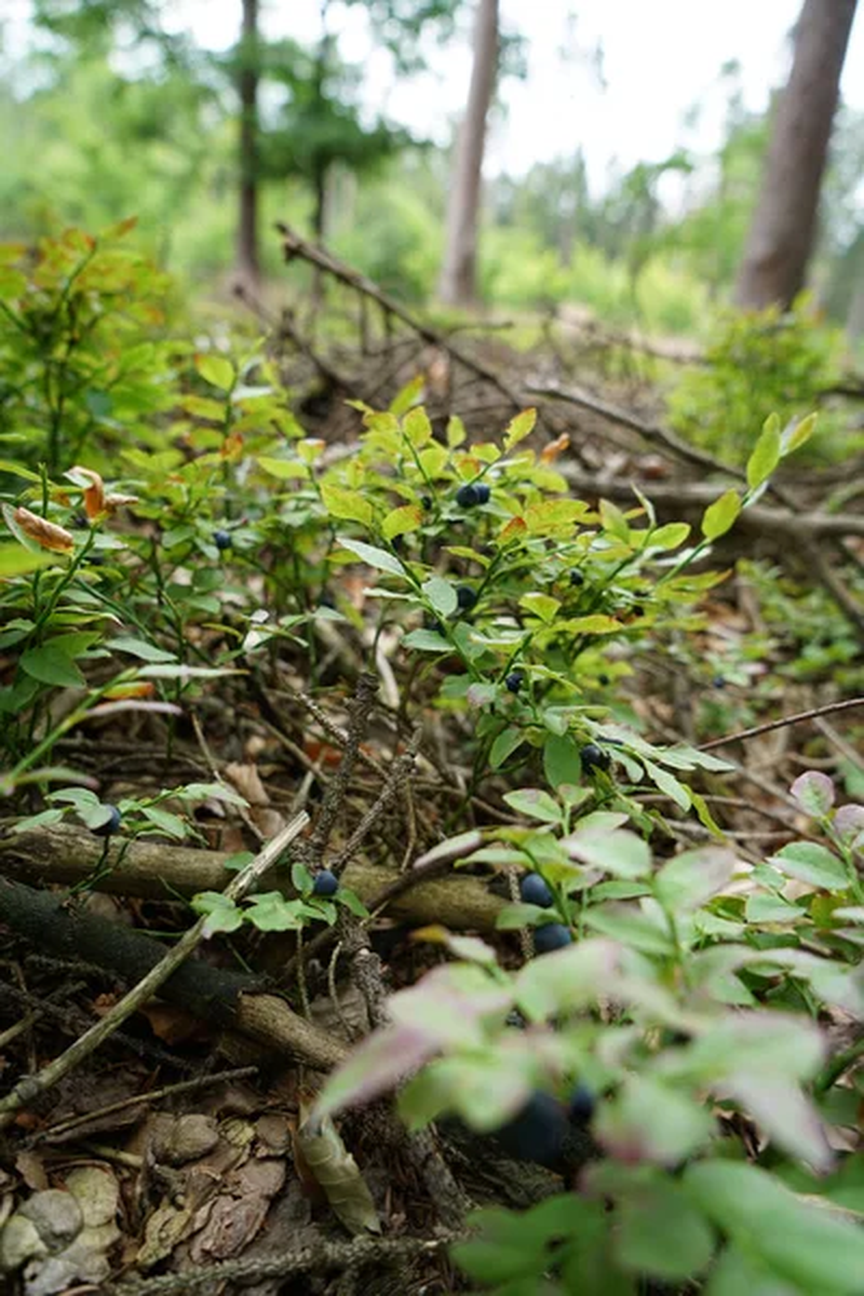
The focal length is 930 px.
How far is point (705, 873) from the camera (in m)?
0.15
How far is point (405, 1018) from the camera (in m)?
0.12
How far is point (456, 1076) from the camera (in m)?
0.11
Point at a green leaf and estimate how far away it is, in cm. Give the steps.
Location: (653, 1122)
Edges: (599, 1111), (709, 1135)
Apparent span = sqrt((709 - 599)^2 + (1135 - 1111)^2) = 113 px
True span: about 1.3 cm
Distance = focal length * true span / apparent span = 930 * 1.3 / 113 = 10.7 cm
